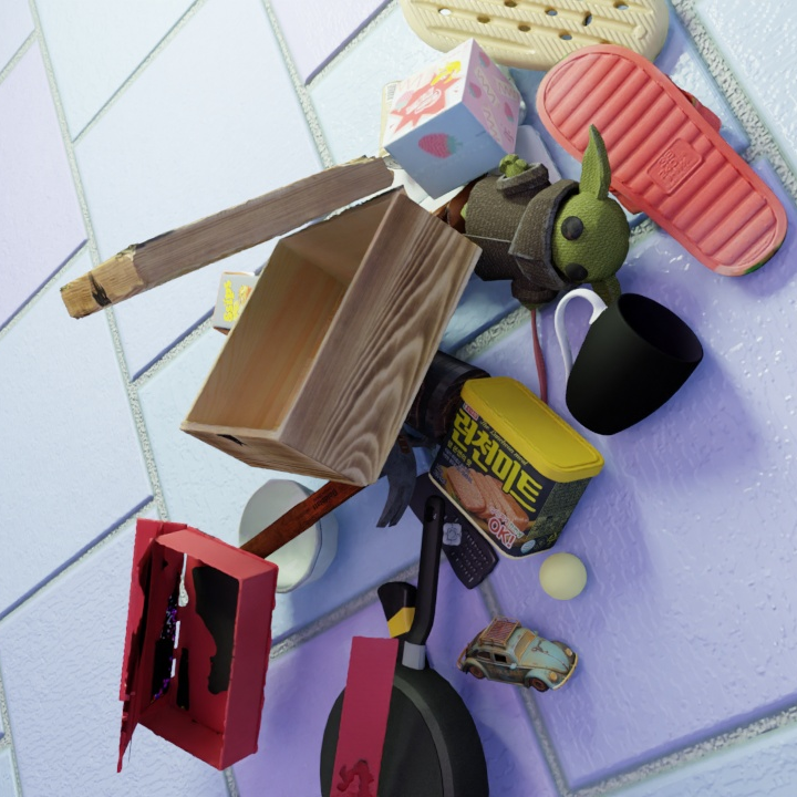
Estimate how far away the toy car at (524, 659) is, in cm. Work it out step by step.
Edges: (471, 639), (567, 681)
Actual size ≈ 9.0 cm
Size in the image = √((567 − 471)² + (681 − 639)²) = 105 px
Focal length ≈ 1020 px
Depth = focal length × actual size / size in the image = 1020 × 9.0 / 105 = 87.4 cm
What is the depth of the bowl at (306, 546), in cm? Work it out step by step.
Edges: (257, 489), (321, 576)
Actual size ≈ 11.2 cm
Size in the image = √((321 − 257)² + (576 − 489)²) = 108 px
Depth = focal length × actual size / size in the image = 1020 × 11.2 / 108 = 105.8 cm
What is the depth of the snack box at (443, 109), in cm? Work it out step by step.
Edges: (391, 159), (512, 81)
Actual size ≈ 13.0 cm
Size in the image = √((512 − 391)² + (159 − 81)²) = 144 px
Depth = focal length × actual size / size in the image = 1020 × 13.0 / 144 = 92.1 cm
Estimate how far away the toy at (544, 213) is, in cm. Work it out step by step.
Edges: (594, 127), (594, 292)
Actual size ≈ 14.0 cm
Size in the image = 292 − 127 = 165 px
Depth = focal length × actual size / size in the image = 1020 × 14.0 / 165 = 86.5 cm
